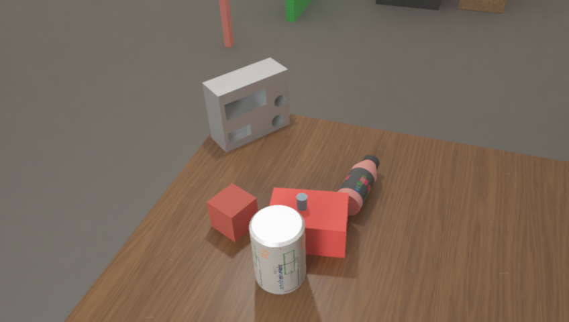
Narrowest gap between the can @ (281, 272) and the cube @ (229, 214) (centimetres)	5.9
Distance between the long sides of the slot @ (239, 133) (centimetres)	2.4
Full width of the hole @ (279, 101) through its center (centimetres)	2.6
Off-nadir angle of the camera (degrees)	50
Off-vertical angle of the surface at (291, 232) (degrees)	90
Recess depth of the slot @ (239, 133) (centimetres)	1.6
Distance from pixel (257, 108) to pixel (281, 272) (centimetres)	37.3
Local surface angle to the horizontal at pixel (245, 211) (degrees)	89
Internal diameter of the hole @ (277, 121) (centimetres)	2.8
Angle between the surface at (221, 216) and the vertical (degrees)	1
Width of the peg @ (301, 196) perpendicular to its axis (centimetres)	1.6
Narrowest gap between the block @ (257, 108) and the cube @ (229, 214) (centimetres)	15.0
